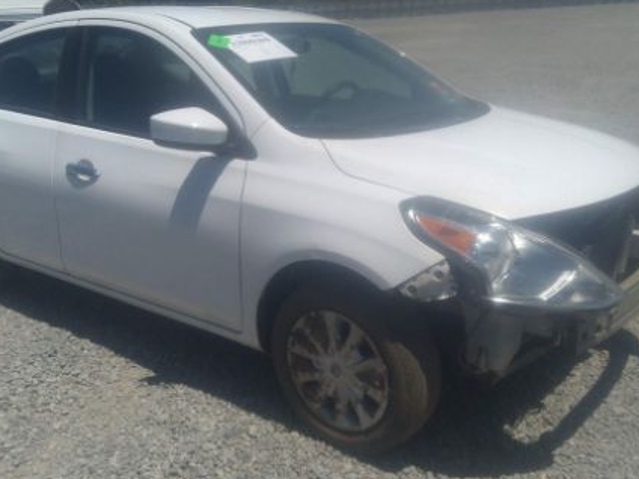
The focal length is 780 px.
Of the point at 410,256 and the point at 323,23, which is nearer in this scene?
the point at 410,256

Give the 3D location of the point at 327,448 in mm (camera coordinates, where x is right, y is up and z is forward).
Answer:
(34, -867, 3216)

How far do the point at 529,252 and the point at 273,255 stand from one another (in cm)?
99

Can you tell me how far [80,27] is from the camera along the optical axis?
13.3 ft

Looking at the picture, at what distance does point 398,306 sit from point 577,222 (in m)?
0.81

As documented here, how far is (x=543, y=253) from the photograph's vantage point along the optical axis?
2756 mm

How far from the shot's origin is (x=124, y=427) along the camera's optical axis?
3405 mm

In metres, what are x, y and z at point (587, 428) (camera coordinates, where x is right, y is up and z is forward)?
(1.14, -0.80, 3.33)

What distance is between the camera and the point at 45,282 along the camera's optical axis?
5.16 meters

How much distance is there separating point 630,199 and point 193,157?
190 centimetres

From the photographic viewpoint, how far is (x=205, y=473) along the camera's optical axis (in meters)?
3.07

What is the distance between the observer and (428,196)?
2891 mm

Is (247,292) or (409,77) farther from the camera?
(409,77)

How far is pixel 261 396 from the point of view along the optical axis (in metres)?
3.66

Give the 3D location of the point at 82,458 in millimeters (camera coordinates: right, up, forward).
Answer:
(-985, -910, 3184)

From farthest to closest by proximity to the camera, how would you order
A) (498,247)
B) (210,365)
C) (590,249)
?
(210,365) > (590,249) > (498,247)

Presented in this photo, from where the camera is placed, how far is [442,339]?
297cm

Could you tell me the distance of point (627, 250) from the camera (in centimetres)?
346

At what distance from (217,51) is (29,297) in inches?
90.6

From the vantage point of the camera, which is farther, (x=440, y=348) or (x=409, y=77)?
(x=409, y=77)

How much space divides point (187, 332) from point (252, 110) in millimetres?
1565

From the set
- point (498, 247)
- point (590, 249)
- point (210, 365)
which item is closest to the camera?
point (498, 247)

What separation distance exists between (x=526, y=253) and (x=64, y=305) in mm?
3113
